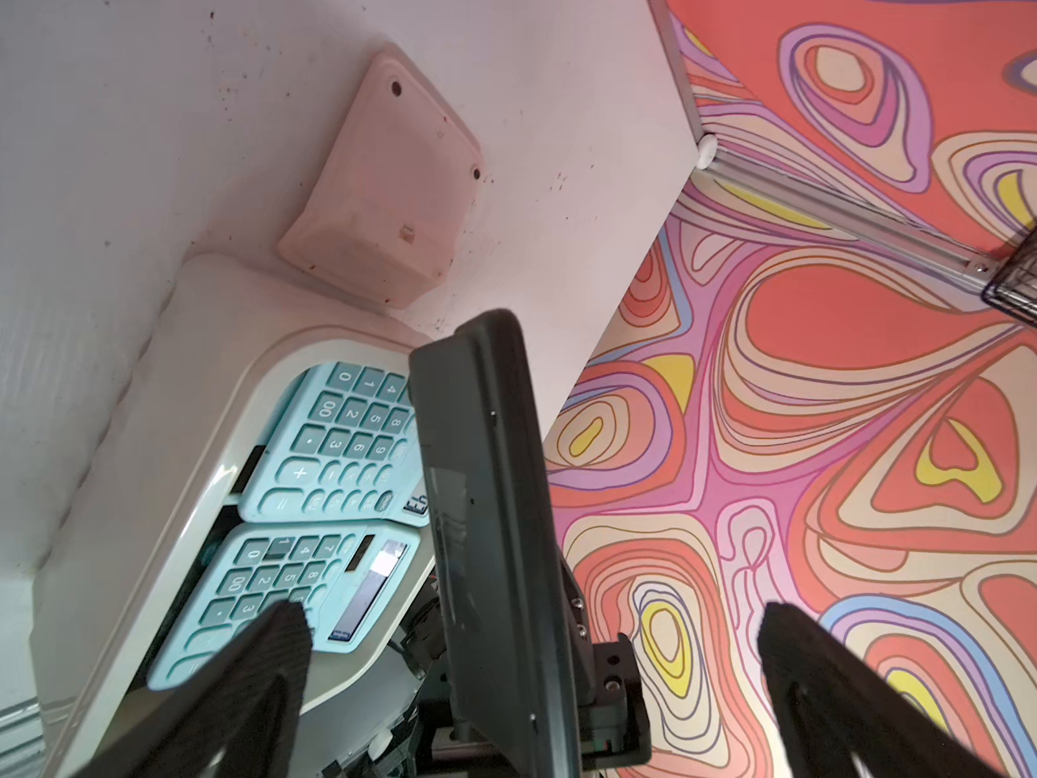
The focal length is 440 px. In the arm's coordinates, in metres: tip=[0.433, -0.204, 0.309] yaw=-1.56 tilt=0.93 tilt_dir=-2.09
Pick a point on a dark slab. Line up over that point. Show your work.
Dark slab: at (490, 504)
Where the gripper would land: (110, 177)
Error right in the image ~ 0.012 m
Error up in the image ~ -0.012 m
Image right, in the arm's axes = (cos(yaw), sin(yaw)) = (cos(-1.56), sin(-1.56)) = (0.011, -1.000)
Image up, in the arm's axes = (-sin(yaw), cos(yaw)) = (1.000, 0.011)
Move = error right * image right + error up * image up = 0.012 * (0.011, -1.000) + (-0.012) * (1.000, 0.011) = (-0.012, -0.012) m
Goal = tip + move = (0.433, -0.204) + (-0.012, -0.012) = (0.421, -0.216) m
Distance to move = sqrt((-0.012)**2 + (-0.012)**2) = 0.017 m
Lined up to begin with (within 0.02 m)? 0.017 < 0.02, so yes
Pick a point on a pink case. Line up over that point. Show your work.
Pink case: at (382, 181)
Where the gripper would land: (110, 177)
Error right in the image ~ 0.124 m
Error up in the image ~ -0.041 m
Image right, in the arm's axes = (cos(yaw), sin(yaw)) = (cos(-1.56), sin(-1.56)) = (0.011, -1.000)
Image up, in the arm's axes = (-sin(yaw), cos(yaw)) = (1.000, 0.011)
Move = error right * image right + error up * image up = 0.124 * (0.011, -1.000) + (-0.041) * (1.000, 0.011) = (-0.040, -0.124) m
Goal = tip + move = (0.433, -0.204) + (-0.040, -0.124) = (0.393, -0.328) m
Distance to move = sqrt((-0.040)**2 + (-0.124)**2) = 0.130 m
Lined up to begin with (within 0.02 m)? 0.130 >= 0.02, so no
